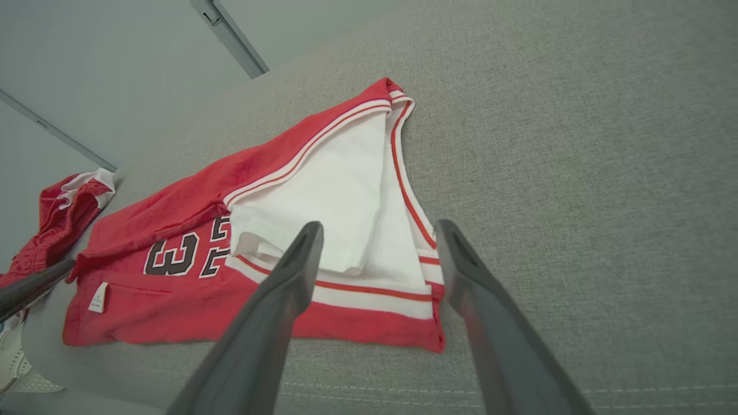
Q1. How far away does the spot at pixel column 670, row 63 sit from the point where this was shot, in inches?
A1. 6.2 in

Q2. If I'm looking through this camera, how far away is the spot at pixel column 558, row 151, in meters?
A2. 0.161 m

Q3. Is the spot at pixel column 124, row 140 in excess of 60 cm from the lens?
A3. yes

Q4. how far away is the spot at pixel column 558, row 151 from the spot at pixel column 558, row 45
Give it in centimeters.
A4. 9.6 cm

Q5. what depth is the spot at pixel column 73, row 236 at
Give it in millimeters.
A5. 410 mm

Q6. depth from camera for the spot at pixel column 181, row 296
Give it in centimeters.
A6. 21.1 cm

